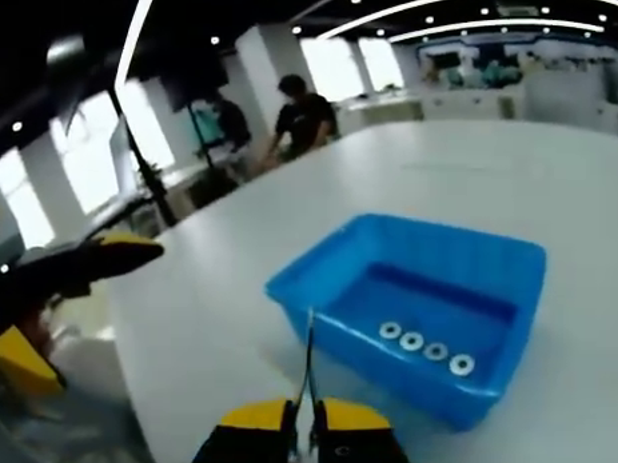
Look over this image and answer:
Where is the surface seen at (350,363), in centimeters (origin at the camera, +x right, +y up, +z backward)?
(2.8, -8.5, -16.8)

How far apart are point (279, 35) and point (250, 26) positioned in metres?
0.46

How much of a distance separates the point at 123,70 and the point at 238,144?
2.34m

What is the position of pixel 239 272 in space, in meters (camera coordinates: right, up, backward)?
(-0.088, -0.052, -0.346)

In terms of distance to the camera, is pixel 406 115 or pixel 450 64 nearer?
pixel 406 115

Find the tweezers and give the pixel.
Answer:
(309,352)

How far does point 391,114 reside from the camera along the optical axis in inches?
115.90

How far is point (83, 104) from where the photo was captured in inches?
105.61

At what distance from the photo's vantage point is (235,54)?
379.2 centimetres

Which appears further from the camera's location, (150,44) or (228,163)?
(150,44)

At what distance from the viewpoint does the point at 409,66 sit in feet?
17.17

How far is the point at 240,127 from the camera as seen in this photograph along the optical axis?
2.10 meters

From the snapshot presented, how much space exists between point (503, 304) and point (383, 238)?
0.397 feet

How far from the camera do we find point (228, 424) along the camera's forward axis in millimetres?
69

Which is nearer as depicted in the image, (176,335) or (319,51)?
(176,335)

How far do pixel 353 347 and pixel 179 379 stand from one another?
0.534 feet

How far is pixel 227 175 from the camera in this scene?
2.29m

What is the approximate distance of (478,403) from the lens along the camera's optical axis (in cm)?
8.7
